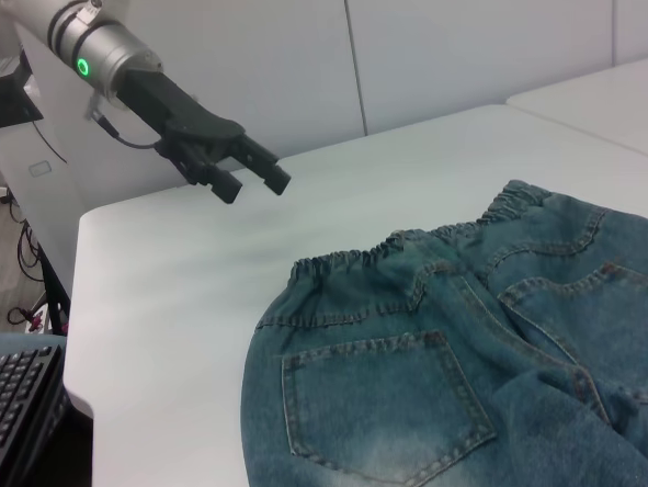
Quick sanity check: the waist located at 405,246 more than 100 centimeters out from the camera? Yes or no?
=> No.
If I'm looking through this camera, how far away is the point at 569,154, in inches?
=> Around 28.2 inches.
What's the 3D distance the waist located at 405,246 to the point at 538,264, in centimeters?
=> That's roughly 10.6 centimeters.
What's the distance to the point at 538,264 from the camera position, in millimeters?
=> Maybe 511 millimeters.
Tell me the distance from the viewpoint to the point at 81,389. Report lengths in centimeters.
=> I'd say 50.1 centimeters.
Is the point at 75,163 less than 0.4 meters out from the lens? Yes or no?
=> No.
